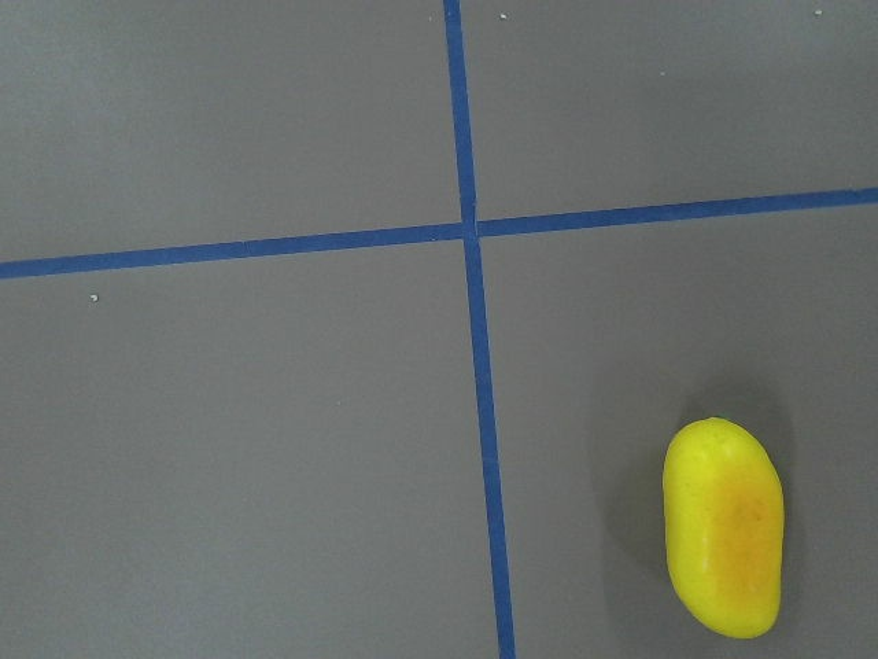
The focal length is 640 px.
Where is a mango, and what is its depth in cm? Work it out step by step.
Location: (720, 483)
Edge pixels: (666, 531), (784, 525)
Size in the image = sqrt((784 - 666)**2 + (531 - 525)**2) = 118 px
True size ~ 6.0 cm
Depth = focal length * true size / size in the image = 640 * 6.0 / 118 = 32.5 cm
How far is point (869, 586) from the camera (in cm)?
38.0
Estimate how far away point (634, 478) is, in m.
0.38
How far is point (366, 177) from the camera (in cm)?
38.3
